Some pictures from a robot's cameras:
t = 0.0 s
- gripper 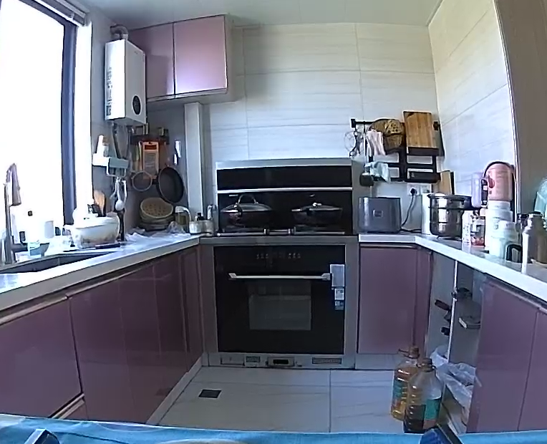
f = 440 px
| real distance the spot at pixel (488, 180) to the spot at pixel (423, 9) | 1.50 m |
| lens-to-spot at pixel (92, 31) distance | 2.37 m |
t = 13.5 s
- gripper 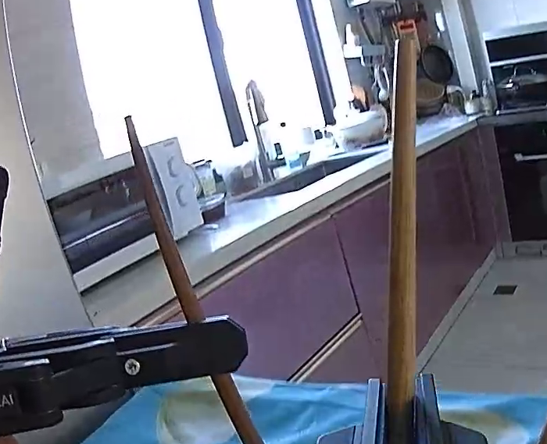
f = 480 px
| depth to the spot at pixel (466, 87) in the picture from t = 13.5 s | 2.68 m |
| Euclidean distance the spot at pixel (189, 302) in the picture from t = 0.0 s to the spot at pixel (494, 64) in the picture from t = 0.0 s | 2.04 m |
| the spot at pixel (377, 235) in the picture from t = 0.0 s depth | 2.47 m |
